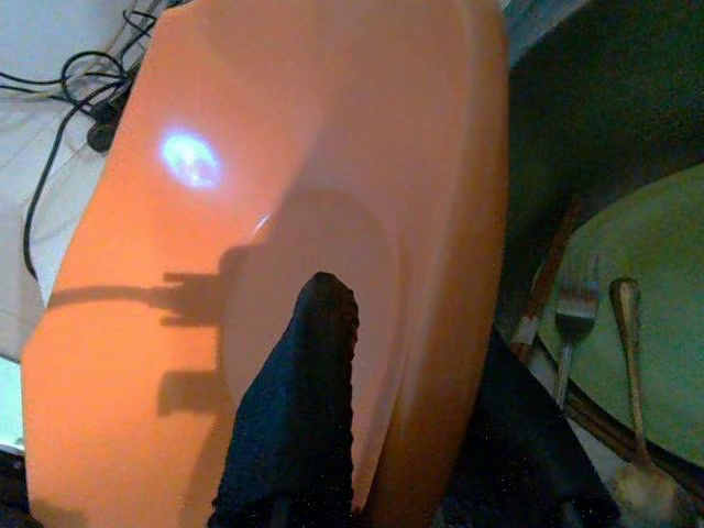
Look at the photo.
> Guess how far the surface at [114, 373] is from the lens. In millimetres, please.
191 mm
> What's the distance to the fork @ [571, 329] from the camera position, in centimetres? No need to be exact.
33 cm
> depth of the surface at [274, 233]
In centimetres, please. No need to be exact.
20 cm
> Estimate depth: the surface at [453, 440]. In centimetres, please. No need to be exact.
6 cm
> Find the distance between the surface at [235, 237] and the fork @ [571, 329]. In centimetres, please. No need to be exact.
26 cm
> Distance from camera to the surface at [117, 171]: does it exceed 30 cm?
no
